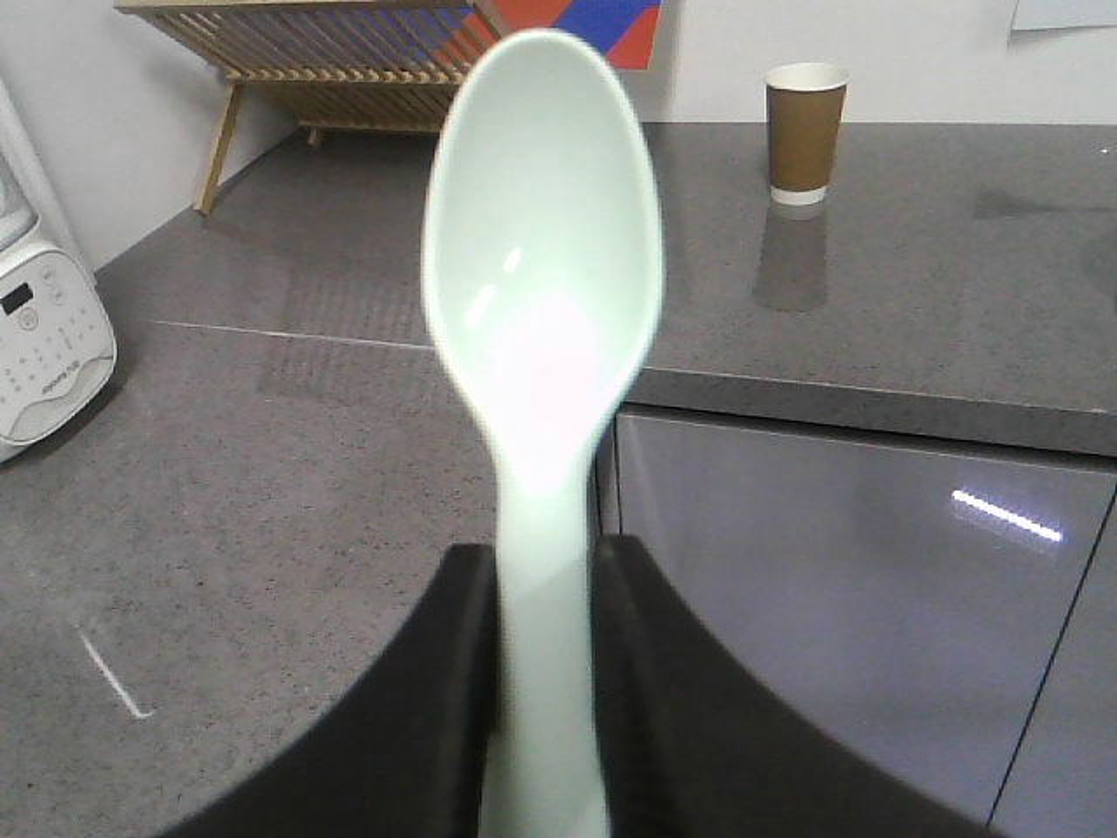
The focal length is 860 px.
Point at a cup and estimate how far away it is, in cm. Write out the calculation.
Position in the image: (805, 91)
Edge pixels: (807, 63), (807, 203)
Apparent span = 203 − 63 = 140 px
True span ≈ 14.9 cm
Distance from the camera = focal length × true span ÷ apparent span = 860 × 14.9 ÷ 140 = 91.5 cm
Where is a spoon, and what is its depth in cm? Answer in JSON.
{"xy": [541, 227], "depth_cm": 17.7}
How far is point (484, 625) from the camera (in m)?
0.095
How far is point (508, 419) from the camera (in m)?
0.128
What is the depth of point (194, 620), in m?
0.553
